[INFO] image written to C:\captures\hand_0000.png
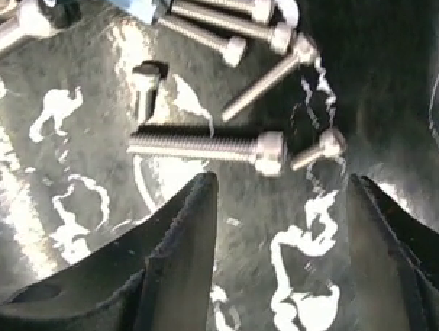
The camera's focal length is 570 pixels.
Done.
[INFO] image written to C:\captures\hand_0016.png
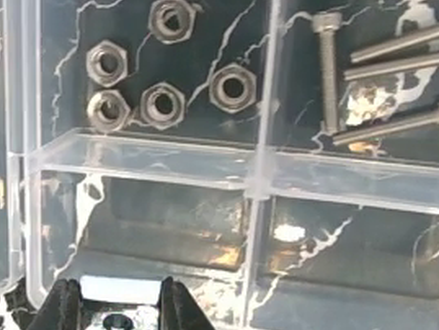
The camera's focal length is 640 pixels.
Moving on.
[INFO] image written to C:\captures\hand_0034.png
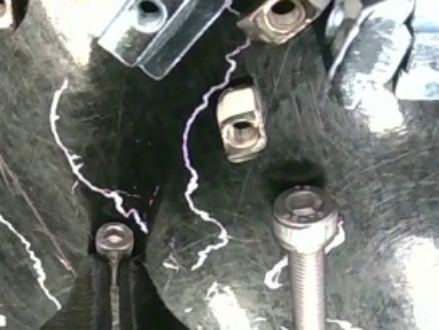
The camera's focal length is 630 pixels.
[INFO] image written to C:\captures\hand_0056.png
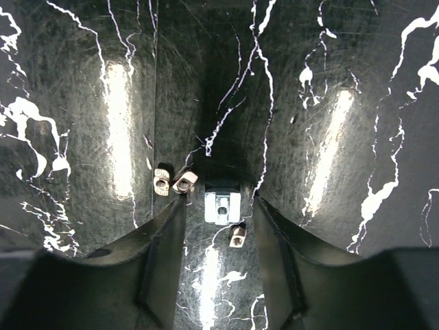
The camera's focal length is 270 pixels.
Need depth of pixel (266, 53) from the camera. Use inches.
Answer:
5 in
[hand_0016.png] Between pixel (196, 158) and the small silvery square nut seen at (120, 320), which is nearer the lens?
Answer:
the small silvery square nut seen at (120, 320)
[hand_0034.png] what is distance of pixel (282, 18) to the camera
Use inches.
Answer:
4 in
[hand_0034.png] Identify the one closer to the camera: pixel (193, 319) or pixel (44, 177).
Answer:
pixel (44, 177)
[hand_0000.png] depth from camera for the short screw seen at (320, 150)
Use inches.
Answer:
7 in
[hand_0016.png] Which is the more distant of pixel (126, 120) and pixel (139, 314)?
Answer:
pixel (126, 120)
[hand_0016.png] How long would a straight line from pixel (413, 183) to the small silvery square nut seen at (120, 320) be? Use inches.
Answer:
4 in
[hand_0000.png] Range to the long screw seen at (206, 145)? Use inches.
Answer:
7 in
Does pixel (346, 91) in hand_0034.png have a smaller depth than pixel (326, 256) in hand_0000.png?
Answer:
yes
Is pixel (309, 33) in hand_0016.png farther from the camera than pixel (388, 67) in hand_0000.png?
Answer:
yes
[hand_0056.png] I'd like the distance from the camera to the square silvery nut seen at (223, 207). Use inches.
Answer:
6 in
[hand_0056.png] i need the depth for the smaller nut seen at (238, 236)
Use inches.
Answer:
6 in
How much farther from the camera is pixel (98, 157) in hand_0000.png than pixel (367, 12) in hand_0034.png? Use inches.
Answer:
4 in
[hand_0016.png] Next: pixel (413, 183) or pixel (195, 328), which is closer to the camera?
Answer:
pixel (195, 328)
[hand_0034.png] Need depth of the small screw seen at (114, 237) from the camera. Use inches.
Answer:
6 in
